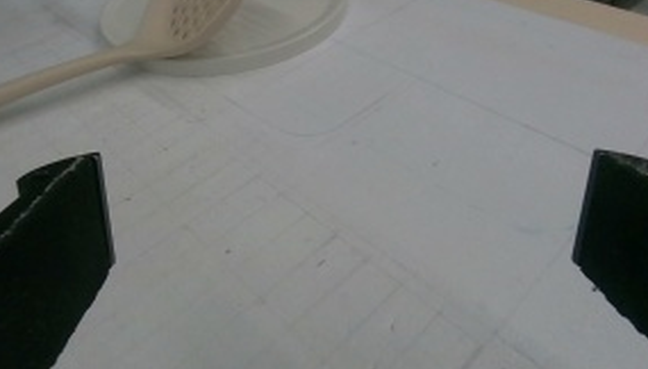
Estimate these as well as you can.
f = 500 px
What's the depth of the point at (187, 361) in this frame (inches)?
7 in
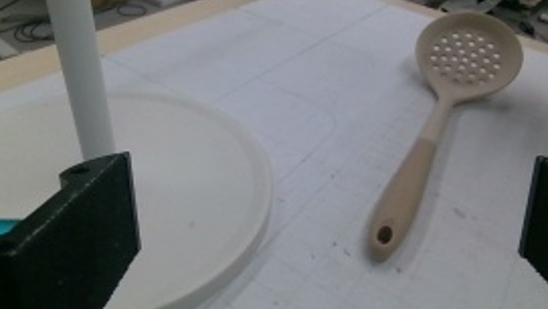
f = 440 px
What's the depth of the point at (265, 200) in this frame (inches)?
11 in
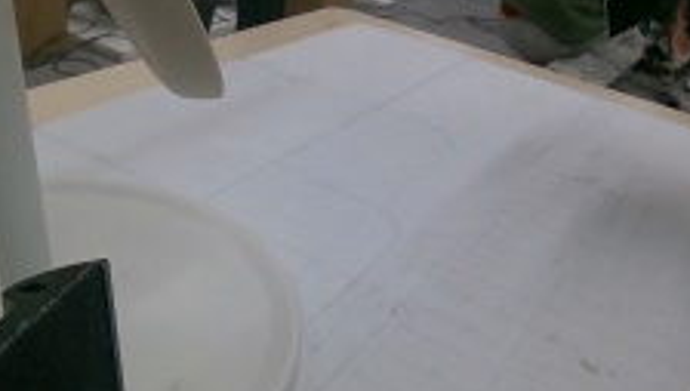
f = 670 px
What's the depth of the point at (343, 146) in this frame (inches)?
18 in
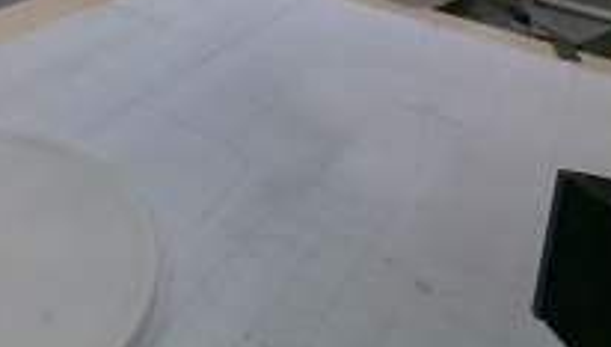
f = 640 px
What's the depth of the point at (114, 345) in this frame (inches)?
9 in
